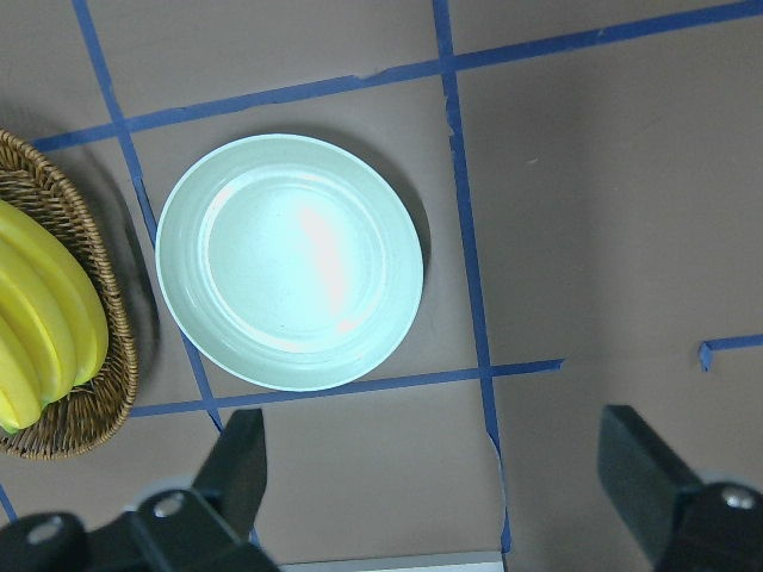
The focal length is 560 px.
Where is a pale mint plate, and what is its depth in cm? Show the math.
Position in the image: (290, 267)
Edge pixels: (156, 262), (421, 262)
Size in pixels = 421 - 156 = 265 px
Real size ≈ 19.6 cm
Depth = focal length * real size / size in pixels = 560 * 19.6 / 265 = 41.4 cm
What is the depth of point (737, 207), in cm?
39.1
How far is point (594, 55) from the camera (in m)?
0.364
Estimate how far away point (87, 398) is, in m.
0.477
